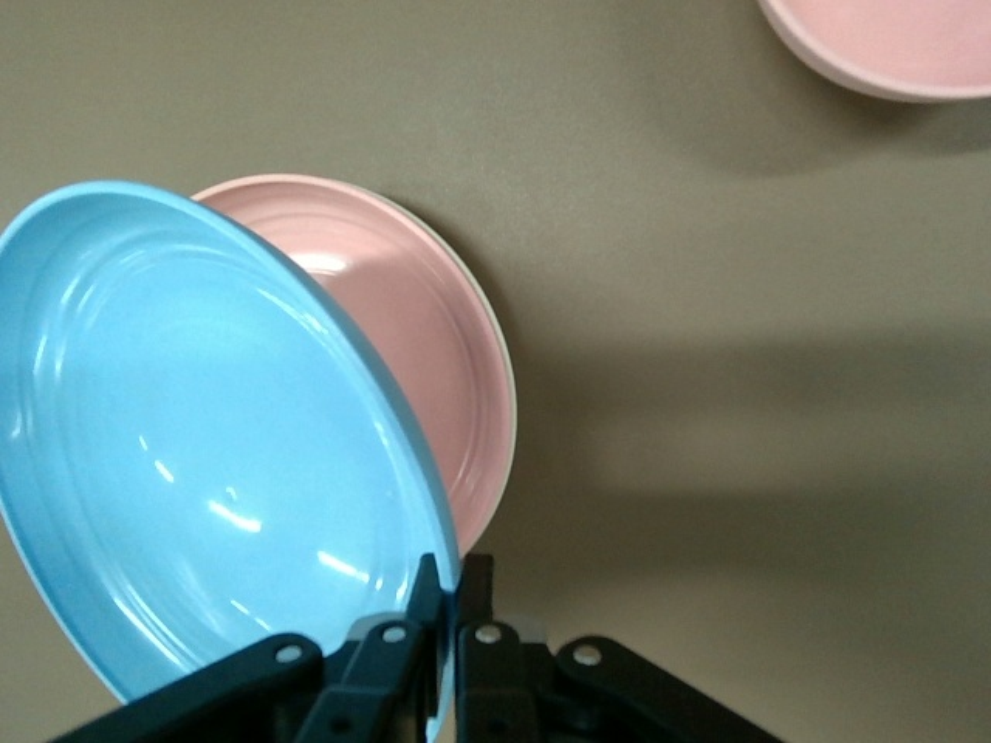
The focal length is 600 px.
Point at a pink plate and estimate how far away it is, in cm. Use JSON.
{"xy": [380, 262], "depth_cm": 26.1}
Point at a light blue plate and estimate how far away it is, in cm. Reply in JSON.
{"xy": [222, 483], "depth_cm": 19.1}
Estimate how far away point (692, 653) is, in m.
0.27
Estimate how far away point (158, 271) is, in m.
0.17
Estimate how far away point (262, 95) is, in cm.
27.9
